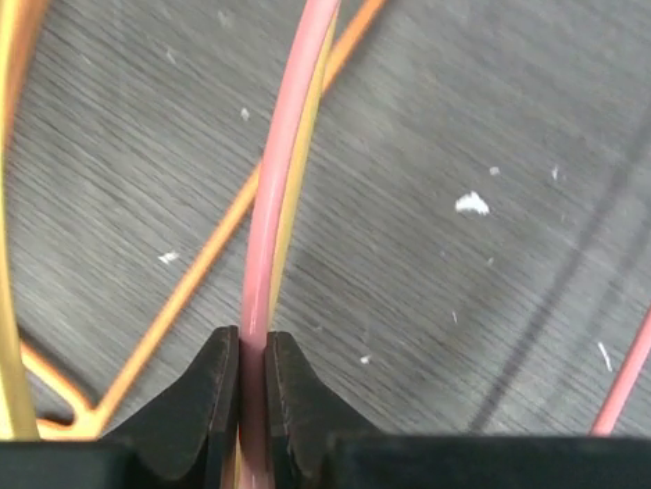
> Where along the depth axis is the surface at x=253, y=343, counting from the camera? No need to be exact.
5 in
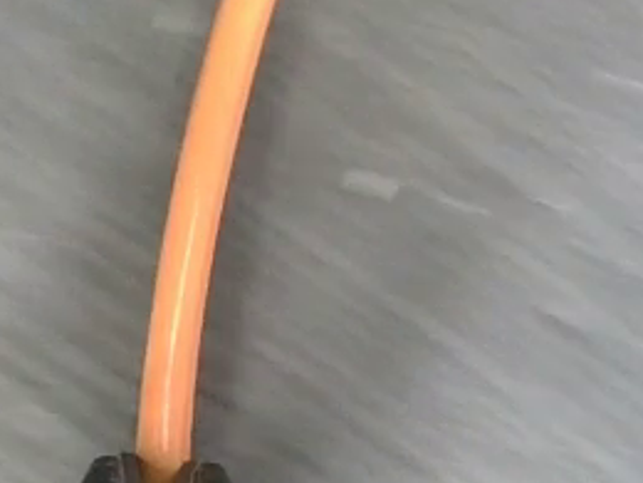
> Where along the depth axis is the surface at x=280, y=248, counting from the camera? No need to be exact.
6 in
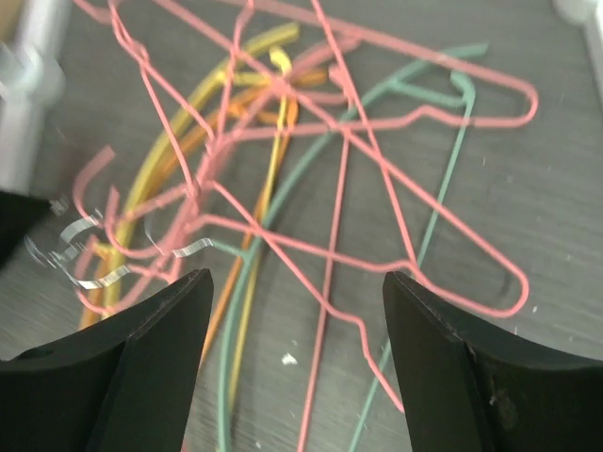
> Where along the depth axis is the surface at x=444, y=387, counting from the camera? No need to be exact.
3 in
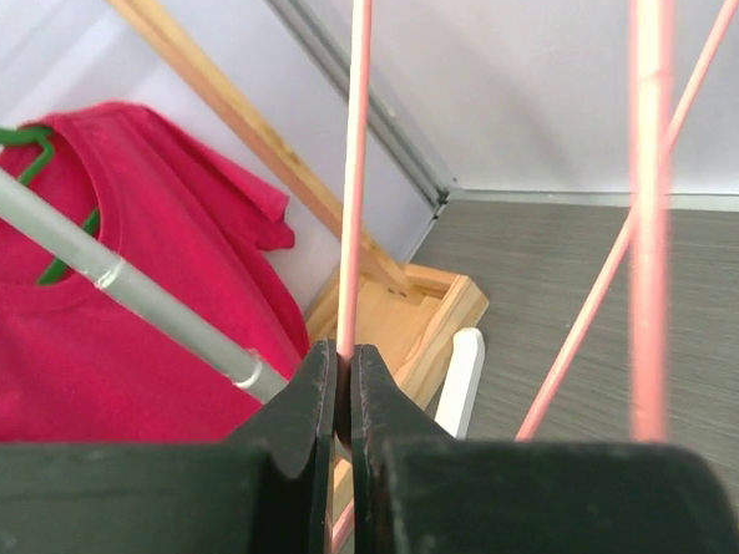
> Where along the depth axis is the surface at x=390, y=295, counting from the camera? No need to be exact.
29 in
